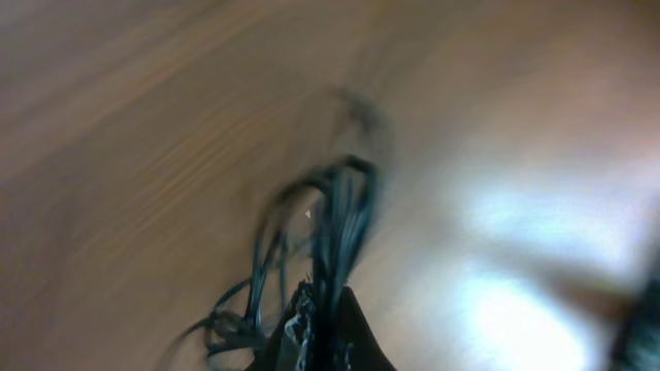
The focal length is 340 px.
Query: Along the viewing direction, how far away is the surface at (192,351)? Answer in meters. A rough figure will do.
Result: It's about 0.29 meters away.
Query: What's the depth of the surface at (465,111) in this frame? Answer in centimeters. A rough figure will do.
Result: 41 centimeters from the camera.
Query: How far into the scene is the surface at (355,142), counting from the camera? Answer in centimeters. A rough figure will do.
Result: Approximately 37 centimeters.
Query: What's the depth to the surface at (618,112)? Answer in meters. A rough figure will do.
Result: Its depth is about 0.49 meters.
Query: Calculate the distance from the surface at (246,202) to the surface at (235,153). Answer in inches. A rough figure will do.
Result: Best guess: 2 inches.
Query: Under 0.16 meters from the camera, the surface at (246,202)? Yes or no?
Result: no
